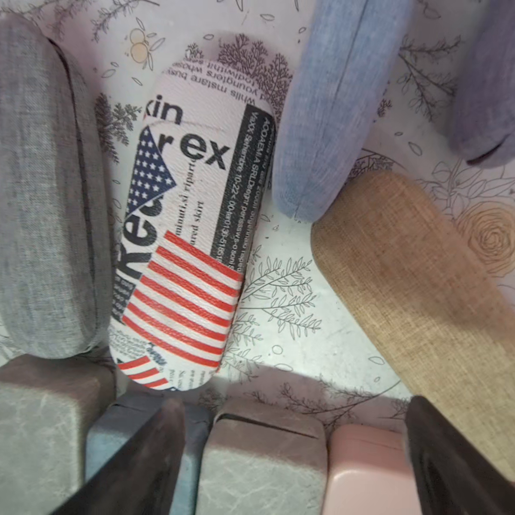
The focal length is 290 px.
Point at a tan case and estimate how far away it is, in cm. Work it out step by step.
Location: (443, 322)
Edge pixels: (393, 370), (500, 291)
Apparent size = √((500 − 393)² + (370 − 291)²) = 133 px
Physical size ≈ 6.2 cm
Distance from the camera = focal length × physical size / apparent size = 290 × 6.2 / 133 = 13.5 cm
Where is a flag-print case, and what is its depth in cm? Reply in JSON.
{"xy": [189, 232], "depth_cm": 14.0}
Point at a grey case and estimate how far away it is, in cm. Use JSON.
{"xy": [43, 191], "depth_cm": 13.9}
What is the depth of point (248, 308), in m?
0.18
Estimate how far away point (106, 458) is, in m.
0.16
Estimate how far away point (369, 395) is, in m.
0.18
